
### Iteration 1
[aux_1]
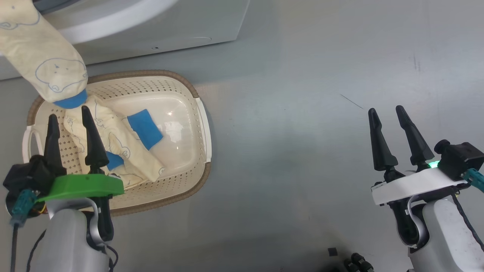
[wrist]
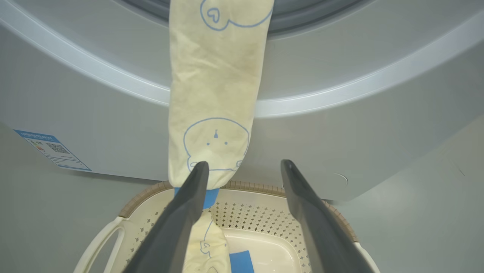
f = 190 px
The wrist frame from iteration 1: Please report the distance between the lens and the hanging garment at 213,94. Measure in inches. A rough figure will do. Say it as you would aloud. six inches
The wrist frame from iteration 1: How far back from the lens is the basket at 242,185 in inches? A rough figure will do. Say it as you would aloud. nine inches

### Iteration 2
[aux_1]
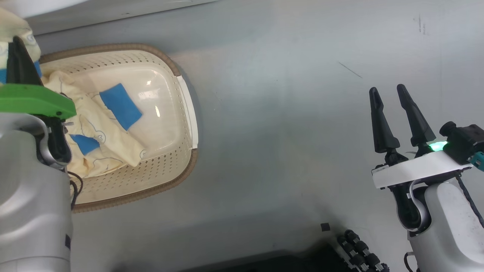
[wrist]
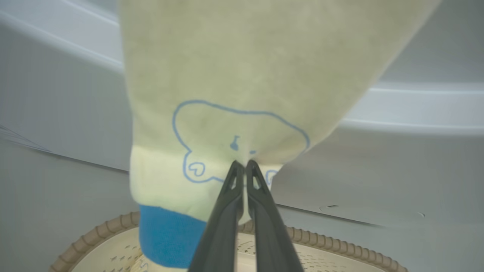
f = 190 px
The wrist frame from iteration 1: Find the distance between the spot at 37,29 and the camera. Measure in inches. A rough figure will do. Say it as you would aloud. five inches
